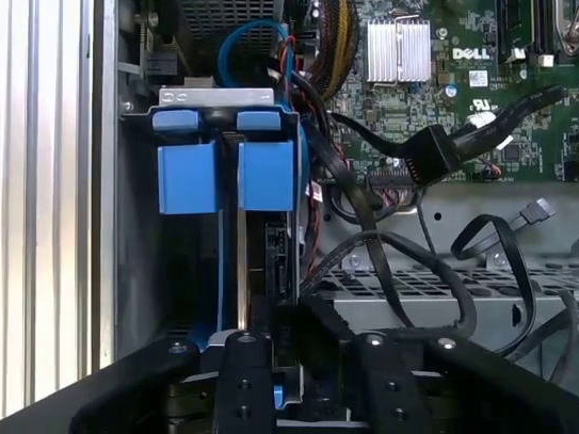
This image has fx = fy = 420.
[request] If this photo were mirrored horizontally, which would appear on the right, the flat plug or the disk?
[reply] the disk
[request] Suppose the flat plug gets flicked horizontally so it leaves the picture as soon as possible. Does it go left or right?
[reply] right
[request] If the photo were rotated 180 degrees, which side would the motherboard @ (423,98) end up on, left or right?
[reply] left
